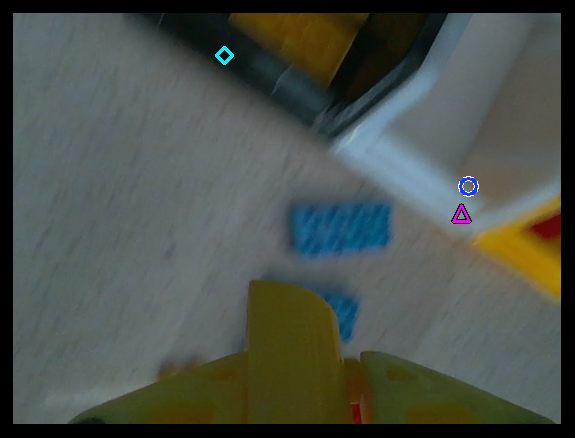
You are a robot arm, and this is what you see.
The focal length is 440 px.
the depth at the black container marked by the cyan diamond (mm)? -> 210
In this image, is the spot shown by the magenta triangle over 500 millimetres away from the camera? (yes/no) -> No.
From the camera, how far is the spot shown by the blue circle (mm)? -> 296
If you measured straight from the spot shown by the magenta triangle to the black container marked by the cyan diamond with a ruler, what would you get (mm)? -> 170
